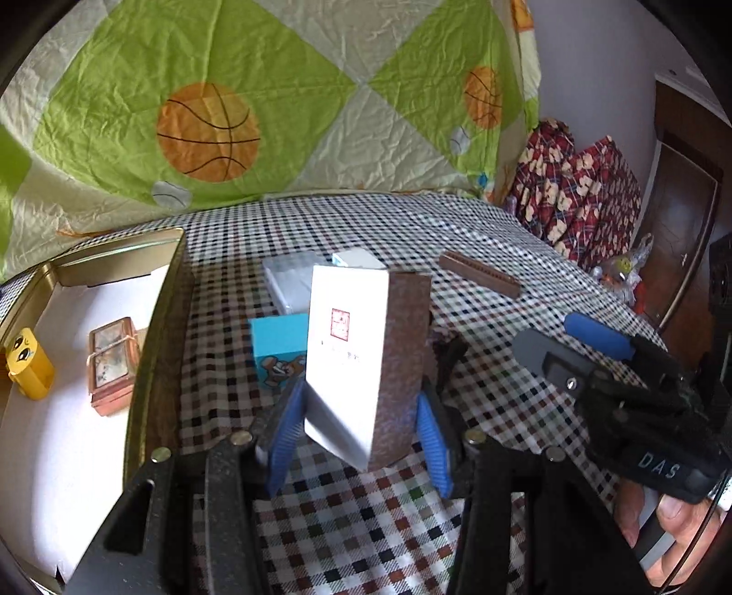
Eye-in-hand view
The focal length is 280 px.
Query: What depth does the camera see pixel (x=481, y=190) at in m? Number only.
Result: 0.583
Query: Where along the depth axis is pixel (x=416, y=158), counting from the camera in m? Number only.
Result: 0.477
Query: At what distance from the camera does pixel (x=483, y=164) appear in m? Number only.
Result: 0.542
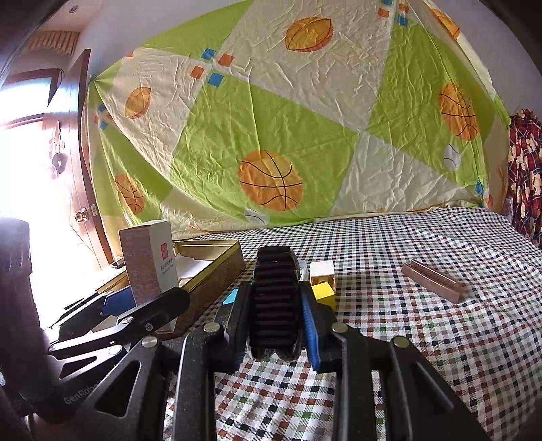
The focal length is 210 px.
Query: What depth does the camera see pixel (x=428, y=214) at in m? Number only.
Result: 0.398
Query: Where along the depth axis is pixel (x=372, y=228), counting from the camera in m? Number only.
Result: 0.416
Query: At what distance from the camera does pixel (x=175, y=283) appear in m? Number only.
Result: 0.140
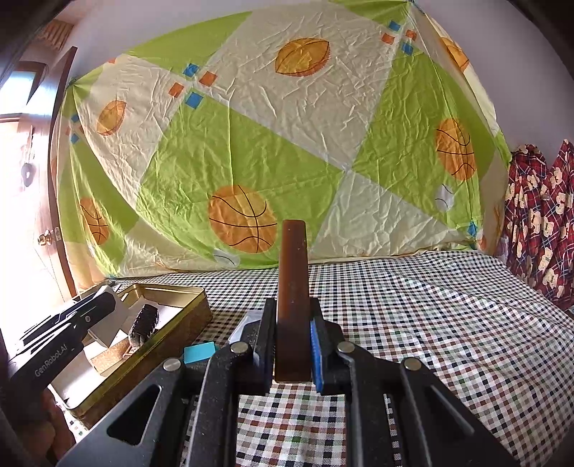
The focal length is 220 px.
Query: What depth does the camera see pixel (x=197, y=197) at in m? Number only.
Result: 0.466
Query: Where along the depth axis is pixel (x=356, y=325), counting from the camera in m? Number only.
Result: 0.279
Query: At what distance from the camera does pixel (x=132, y=344) appear in m? Number only.
Result: 0.189
